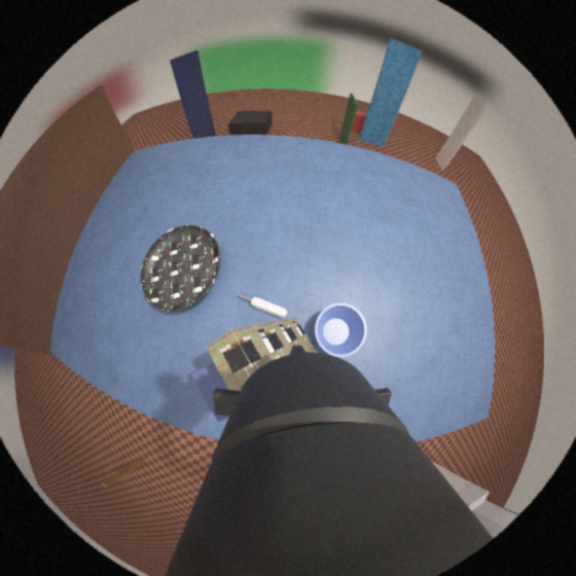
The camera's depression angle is 72°.
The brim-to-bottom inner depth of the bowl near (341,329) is 4 cm.
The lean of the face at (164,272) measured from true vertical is 90°.
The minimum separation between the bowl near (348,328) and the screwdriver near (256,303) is 6 cm.
